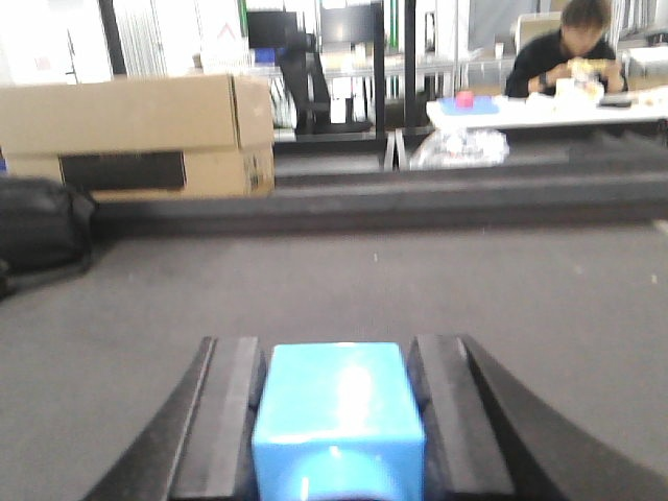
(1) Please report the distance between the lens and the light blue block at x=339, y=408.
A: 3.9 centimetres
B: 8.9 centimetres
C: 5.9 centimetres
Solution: B
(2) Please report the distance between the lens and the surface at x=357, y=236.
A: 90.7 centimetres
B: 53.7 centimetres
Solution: A
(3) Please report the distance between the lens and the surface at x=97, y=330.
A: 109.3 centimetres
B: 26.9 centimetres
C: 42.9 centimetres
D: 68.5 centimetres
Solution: D
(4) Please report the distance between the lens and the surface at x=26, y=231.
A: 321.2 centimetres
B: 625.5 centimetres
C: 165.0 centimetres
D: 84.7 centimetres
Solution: D
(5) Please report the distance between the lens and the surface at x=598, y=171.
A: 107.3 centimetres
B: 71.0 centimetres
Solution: A
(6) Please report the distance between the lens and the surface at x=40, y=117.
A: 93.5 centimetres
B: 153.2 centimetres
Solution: A
